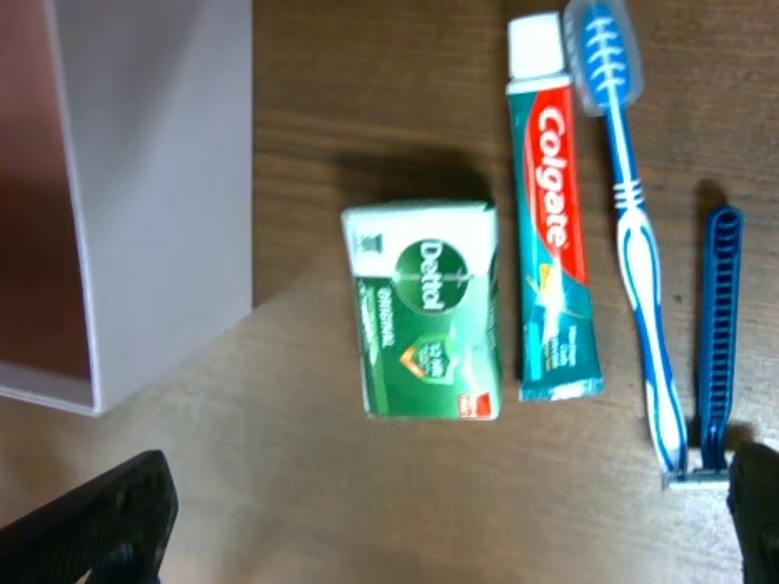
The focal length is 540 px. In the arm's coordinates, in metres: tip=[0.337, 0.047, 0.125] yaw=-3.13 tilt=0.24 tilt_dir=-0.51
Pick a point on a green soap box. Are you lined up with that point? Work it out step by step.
Green soap box: pixel (422, 311)
Spot straight below the gripper: (499, 282)
Offset right in the picture ≈ -0.027 m
Offset up in the picture ≈ -0.010 m
Picture right, in the arm's axes = (cos(yaw), sin(yaw)) = (cos(-3.13), sin(-3.13)) = (-1.000, -0.012)
Picture up, in the arm's axes = (-sin(yaw), cos(yaw)) = (0.012, -1.000)
Move = offset right × picture right + offset up × picture up = -0.027 × (-1.000, -0.012) + (-0.010) × (0.012, -1.000) = (0.027, 0.010) m
New position = tip + move = (0.337, 0.047) + (0.027, 0.010) = (0.364, 0.057) m
Length of the move = √(0.027² + 0.010²) = 0.029 m
Lined up (within 0.02 m)? 0.029 ≥ 0.02, so no
